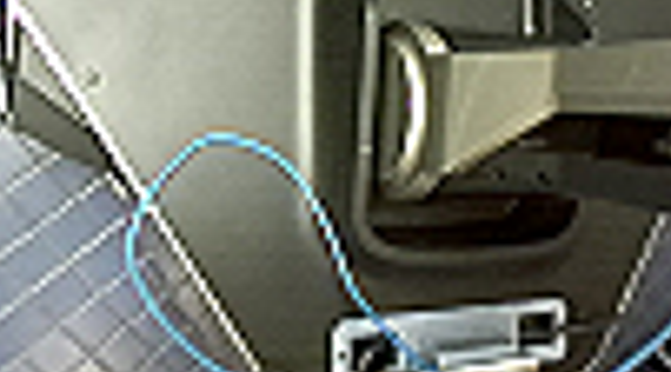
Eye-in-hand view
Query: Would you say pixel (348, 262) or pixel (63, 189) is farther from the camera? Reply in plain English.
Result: From the camera's viewpoint, the farther of pixel (348, 262) and pixel (63, 189) is pixel (63, 189).
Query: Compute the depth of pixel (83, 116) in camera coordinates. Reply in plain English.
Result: From the viewpoint of this photo, pixel (83, 116) is 15.6 inches away.
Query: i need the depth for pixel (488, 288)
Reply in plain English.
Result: In this image, the depth of pixel (488, 288) is roughly 19.3 inches.
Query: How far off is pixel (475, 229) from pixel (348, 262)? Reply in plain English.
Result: Straight-line distance, pixel (348, 262) to pixel (475, 229): 4.8 inches.
